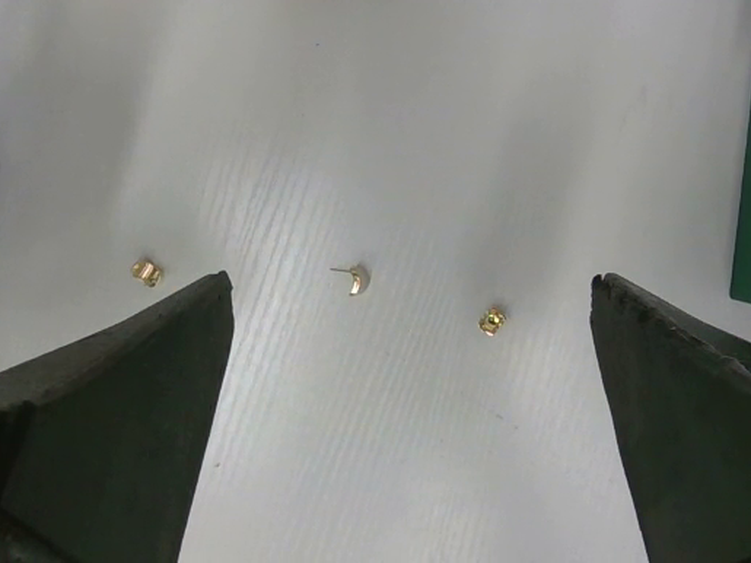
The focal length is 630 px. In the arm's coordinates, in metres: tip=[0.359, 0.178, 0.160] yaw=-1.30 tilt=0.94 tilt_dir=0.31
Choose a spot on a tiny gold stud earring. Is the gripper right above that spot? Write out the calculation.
Tiny gold stud earring: at (356, 270)
Going straight down, the gripper lands at: (432, 265)
Gap right in the image: about -0.035 m
Gap up in the image: about -0.003 m
Image right, in the arm's axes = (cos(yaw), sin(yaw)) = (cos(-1.30), sin(-1.30)) = (0.267, -0.964)
Image up, in the arm's axes = (-sin(yaw), cos(yaw)) = (0.964, 0.267)
Move = gap right * image right + gap up * image up = -0.035 * (0.267, -0.964) + (-0.003) * (0.964, 0.267) = (-0.012, 0.033) m
Target = tip + move = (0.359, 0.178) + (-0.012, 0.033) = (0.347, 0.211) m
Length of the move = sqrt((-0.012)^2 + 0.033^2) = 0.035 m
Lined up (within 0.02 m)? 0.035 >= 0.02, so no
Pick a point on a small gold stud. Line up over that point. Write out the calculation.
Small gold stud: at (146, 270)
Going straight down, the gripper lands at: (432, 265)
Gap right in the image: about -0.139 m
Gap up in the image: about -0.003 m
Image right, in the arm's axes = (cos(yaw), sin(yaw)) = (cos(-1.30), sin(-1.30)) = (0.267, -0.964)
Image up, in the arm's axes = (-sin(yaw), cos(yaw)) = (0.964, 0.267)
Move = gap right * image right + gap up * image up = -0.139 * (0.267, -0.964) + (-0.003) * (0.964, 0.267) = (-0.040, 0.133) m
Target = tip + move = (0.359, 0.178) + (-0.040, 0.133) = (0.319, 0.311) m
Length of the move = sqrt((-0.040)^2 + 0.133^2) = 0.139 m
Lined up already (within 0.02 m)? 0.139 >= 0.02, so no
